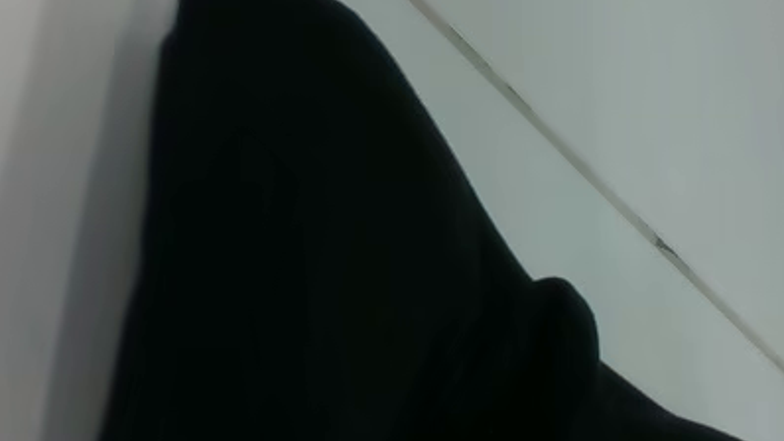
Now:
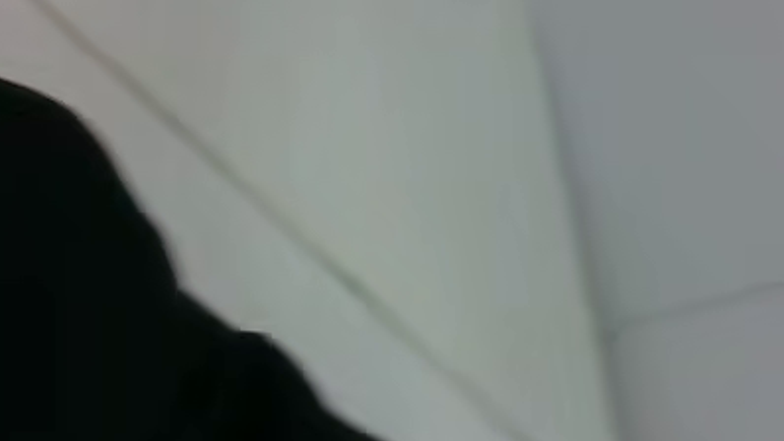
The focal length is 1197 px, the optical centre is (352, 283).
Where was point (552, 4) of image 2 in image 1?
out of view
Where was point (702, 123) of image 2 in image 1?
out of view
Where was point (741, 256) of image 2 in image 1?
out of view
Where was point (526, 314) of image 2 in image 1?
out of view
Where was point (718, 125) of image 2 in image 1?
out of view
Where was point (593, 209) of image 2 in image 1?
out of view
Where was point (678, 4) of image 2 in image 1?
out of view
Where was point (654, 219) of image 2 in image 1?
out of view
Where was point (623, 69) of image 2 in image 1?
out of view
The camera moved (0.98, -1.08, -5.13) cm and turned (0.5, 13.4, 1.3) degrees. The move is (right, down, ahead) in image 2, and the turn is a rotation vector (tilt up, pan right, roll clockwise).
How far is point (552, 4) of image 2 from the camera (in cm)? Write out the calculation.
Match in image 1: out of view, so can't triangulate
Estimated depth ~ 113.7 cm
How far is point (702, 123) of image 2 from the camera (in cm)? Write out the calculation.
Match in image 1: out of view, so can't triangulate
Estimated depth ~ 103.0 cm
